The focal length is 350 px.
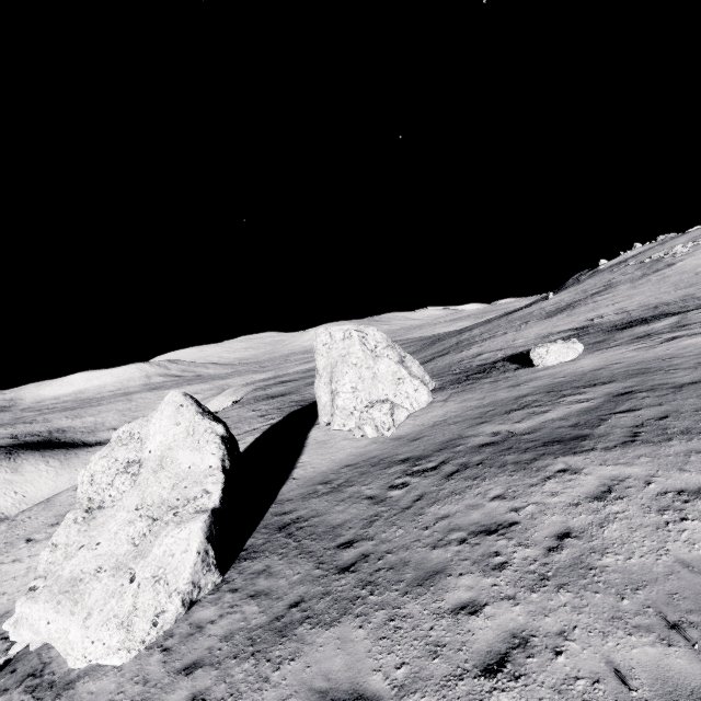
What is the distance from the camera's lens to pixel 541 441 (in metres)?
10.5

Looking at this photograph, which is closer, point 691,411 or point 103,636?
point 103,636

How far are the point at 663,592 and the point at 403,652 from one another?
4.03m

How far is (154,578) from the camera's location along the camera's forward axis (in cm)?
900

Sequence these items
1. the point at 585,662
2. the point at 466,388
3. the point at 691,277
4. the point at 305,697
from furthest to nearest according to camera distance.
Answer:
the point at 691,277, the point at 466,388, the point at 305,697, the point at 585,662

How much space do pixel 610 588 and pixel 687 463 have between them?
374cm

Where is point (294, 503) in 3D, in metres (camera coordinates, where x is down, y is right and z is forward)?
(5.93, -2.19, 13.60)

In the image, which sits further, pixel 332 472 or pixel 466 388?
pixel 466 388

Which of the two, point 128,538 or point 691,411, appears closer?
point 691,411

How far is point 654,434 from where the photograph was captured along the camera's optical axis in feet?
29.0

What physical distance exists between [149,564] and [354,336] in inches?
533

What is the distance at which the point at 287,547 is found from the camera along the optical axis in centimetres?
1054

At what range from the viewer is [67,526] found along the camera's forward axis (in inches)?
433

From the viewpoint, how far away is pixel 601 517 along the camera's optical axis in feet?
22.3

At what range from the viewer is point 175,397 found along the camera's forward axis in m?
13.7

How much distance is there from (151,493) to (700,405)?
1659 cm

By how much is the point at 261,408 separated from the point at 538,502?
38.8 m

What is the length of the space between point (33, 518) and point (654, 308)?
53269 millimetres

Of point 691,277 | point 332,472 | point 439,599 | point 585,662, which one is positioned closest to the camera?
point 585,662

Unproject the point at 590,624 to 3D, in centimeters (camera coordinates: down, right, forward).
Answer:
(394, 345, 504)

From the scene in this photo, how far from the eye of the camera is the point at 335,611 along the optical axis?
7.21 meters

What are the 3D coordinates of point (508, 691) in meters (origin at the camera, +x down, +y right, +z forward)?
(4.56, 2.11, 4.68)

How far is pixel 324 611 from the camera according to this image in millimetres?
7336
